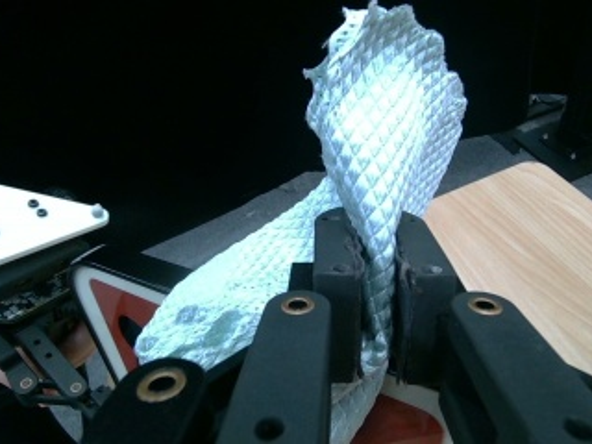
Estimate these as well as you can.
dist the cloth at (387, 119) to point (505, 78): 51.6 inches
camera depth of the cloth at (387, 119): 3.7 inches
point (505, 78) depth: 46.1 inches
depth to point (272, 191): 55.2 inches
